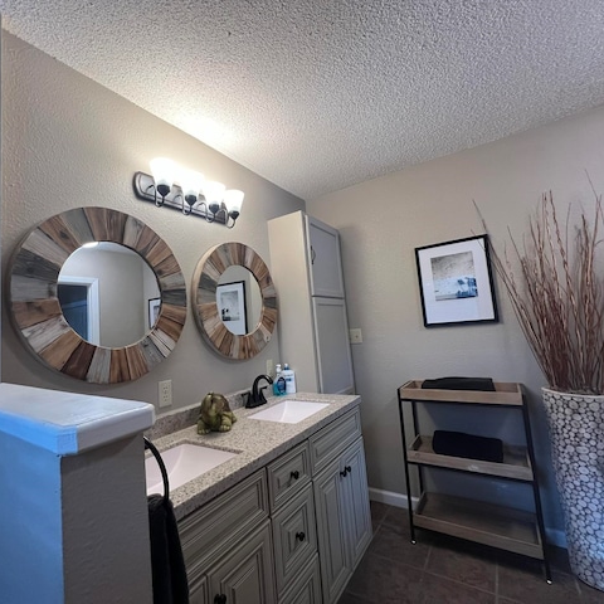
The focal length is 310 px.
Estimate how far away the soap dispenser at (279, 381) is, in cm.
198.5
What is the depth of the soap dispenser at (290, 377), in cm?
201.3
